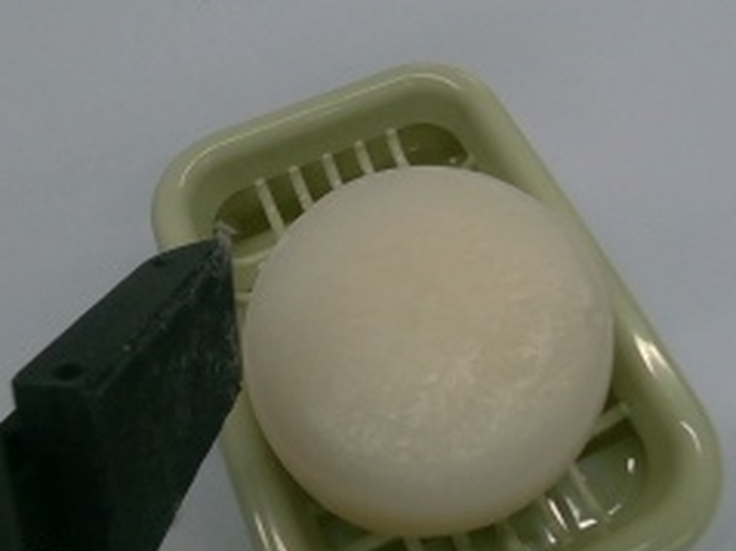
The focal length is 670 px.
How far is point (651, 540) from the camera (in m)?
0.117
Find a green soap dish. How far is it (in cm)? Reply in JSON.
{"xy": [660, 481], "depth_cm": 12.4}
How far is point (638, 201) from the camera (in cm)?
18.5
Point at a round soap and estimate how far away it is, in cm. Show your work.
Location: (429, 346)
Edge pixels: (356, 525), (495, 179)
Apparent span = √((495 − 356)² + (525 − 179)²) = 373 px
Real span ≈ 6.7 cm
Distance = focal length × real span ÷ apparent span = 670 × 6.7 ÷ 373 = 12.0 cm
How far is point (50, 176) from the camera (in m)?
0.190
